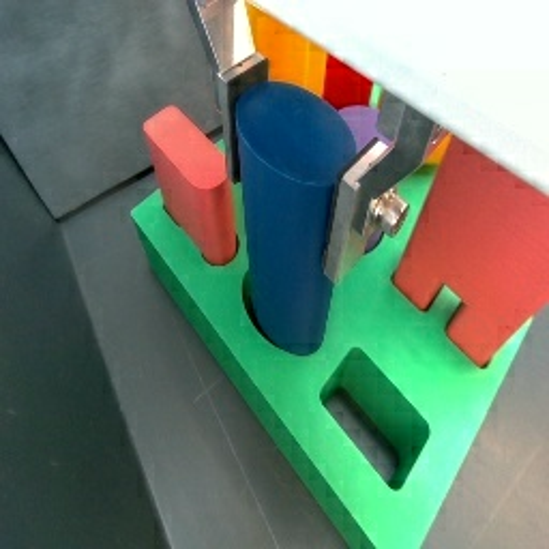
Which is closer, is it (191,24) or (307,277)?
(307,277)

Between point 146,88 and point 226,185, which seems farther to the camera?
point 146,88

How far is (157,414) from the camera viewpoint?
0.745ft

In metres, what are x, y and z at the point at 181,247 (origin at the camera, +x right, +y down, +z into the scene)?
(-0.058, -0.015, 0.226)

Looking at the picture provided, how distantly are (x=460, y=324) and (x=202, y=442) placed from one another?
165 millimetres

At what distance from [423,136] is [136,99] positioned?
0.953 feet

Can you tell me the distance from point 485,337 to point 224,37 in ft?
0.558

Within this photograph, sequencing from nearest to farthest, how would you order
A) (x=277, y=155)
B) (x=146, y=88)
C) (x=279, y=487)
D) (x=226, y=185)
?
(x=277, y=155) → (x=226, y=185) → (x=279, y=487) → (x=146, y=88)

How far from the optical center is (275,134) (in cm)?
13.2

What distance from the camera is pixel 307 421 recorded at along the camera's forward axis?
17.7cm

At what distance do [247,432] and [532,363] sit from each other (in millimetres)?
212

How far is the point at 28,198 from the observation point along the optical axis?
0.886 feet

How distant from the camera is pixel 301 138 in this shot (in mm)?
133

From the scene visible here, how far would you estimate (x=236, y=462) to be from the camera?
214mm

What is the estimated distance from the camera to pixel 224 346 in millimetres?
203

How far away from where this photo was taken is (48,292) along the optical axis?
22.3 cm

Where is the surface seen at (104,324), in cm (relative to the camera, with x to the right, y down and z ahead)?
(-12.6, 2.8, 25.7)

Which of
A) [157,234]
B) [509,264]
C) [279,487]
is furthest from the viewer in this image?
[157,234]

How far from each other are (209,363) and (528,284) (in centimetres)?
19.0

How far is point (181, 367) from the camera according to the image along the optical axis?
242 mm

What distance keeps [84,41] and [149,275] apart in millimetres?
165

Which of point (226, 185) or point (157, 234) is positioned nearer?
point (226, 185)

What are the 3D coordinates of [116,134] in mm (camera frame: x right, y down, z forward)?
(-140, -99, 309)
